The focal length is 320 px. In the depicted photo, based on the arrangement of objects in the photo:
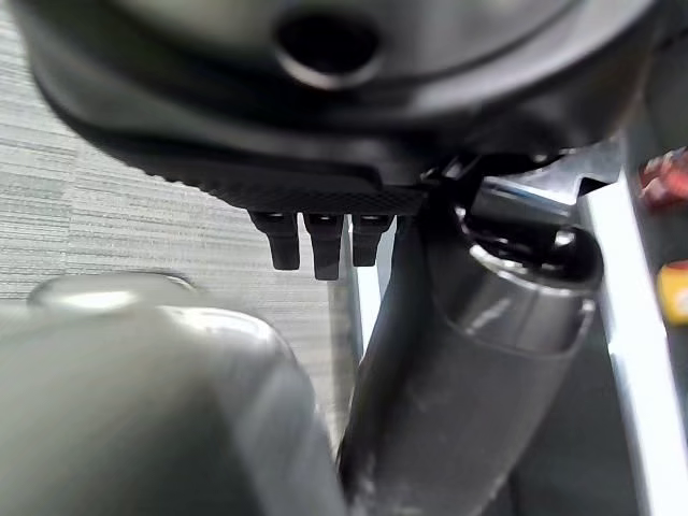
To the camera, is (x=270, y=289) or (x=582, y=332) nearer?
(x=582, y=332)

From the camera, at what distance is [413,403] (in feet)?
0.295

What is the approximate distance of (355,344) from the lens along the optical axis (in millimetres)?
728

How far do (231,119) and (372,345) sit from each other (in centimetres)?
7.4

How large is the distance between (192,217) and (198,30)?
24.96 inches

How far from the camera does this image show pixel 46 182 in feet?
1.692

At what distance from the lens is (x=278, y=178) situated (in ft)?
0.221

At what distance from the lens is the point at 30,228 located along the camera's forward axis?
496mm

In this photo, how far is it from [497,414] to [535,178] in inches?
2.29

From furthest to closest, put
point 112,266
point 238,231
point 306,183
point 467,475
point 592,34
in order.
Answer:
point 238,231
point 112,266
point 467,475
point 306,183
point 592,34

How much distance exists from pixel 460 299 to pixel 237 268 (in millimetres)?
613

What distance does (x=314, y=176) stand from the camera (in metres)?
0.065

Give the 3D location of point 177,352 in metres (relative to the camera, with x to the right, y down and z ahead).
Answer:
(-0.092, 0.042, 0.166)

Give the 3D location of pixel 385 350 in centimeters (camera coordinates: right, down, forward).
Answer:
(0.8, 2.4, 9.6)

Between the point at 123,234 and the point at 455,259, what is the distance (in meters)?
0.637

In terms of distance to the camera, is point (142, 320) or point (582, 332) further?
point (142, 320)

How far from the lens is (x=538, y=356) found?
0.075 meters

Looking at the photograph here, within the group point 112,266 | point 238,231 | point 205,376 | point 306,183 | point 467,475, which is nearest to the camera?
point 306,183

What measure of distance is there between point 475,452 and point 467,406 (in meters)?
0.016

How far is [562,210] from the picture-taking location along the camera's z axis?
0.237 feet

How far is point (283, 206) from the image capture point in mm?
84

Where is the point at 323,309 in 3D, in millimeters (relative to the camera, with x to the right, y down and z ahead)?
(-78, 85, 706)

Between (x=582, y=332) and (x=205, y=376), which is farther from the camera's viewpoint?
(x=205, y=376)
